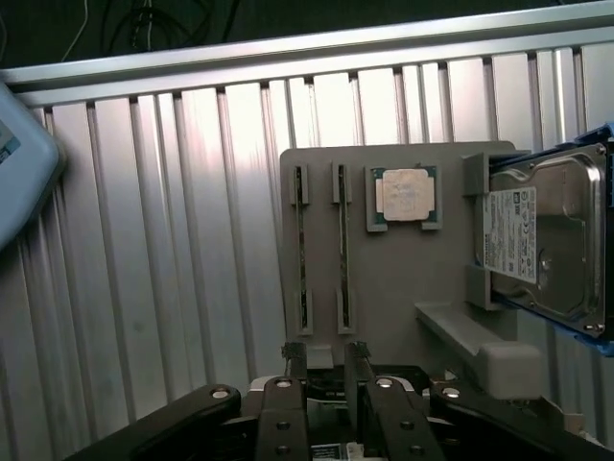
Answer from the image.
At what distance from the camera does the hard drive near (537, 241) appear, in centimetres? 23.2 cm
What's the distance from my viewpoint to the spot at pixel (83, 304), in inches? 13.6 in
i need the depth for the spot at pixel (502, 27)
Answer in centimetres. 32.6 cm
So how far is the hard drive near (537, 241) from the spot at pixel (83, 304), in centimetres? 37.1 cm
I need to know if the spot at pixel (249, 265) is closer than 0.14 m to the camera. nope
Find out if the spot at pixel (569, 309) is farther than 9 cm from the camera yep
